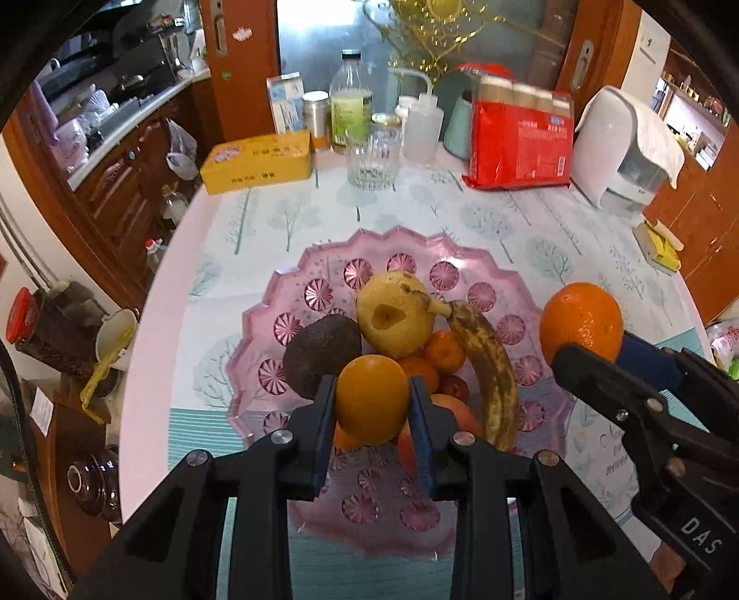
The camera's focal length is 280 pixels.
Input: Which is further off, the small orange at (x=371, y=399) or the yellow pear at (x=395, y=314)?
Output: the yellow pear
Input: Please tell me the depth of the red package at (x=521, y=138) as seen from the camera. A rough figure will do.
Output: 0.35 meters
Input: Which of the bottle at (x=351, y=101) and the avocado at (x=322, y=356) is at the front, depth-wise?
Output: the avocado
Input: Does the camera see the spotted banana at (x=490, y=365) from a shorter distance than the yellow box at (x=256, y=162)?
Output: yes
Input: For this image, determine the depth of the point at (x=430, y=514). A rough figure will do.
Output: 0.16 meters
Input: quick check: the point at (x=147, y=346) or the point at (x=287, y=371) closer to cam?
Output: the point at (x=287, y=371)
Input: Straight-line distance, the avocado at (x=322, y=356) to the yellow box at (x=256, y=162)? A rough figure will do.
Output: 0.35 meters
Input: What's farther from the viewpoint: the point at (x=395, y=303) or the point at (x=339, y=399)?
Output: the point at (x=395, y=303)
